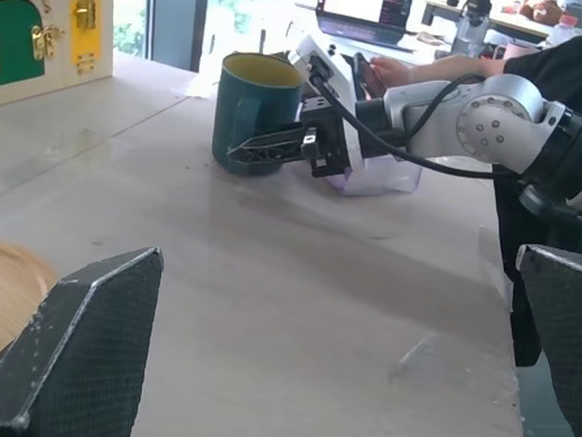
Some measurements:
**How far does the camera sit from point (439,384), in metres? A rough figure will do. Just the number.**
0.29

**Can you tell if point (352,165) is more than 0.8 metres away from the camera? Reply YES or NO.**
NO

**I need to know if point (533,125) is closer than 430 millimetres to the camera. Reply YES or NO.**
YES

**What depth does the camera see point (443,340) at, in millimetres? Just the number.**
327

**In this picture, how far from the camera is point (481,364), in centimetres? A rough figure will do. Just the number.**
31

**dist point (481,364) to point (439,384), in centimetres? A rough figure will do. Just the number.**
4

